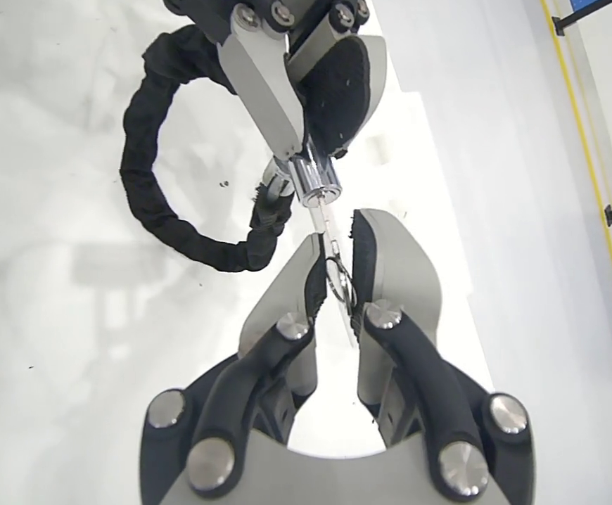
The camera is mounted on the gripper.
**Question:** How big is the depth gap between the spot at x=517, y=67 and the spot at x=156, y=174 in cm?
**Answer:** 149.3

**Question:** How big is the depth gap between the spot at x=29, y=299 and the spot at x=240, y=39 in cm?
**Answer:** 17.1

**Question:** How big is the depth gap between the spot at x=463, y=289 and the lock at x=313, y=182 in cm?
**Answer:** 34.5

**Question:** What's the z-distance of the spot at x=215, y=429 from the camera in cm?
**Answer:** 6.6

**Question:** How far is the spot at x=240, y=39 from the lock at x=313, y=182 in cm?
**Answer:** 5.8

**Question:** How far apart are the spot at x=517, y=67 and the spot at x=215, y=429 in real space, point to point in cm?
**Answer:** 247.3

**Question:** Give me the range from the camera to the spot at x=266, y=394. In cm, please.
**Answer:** 7.5

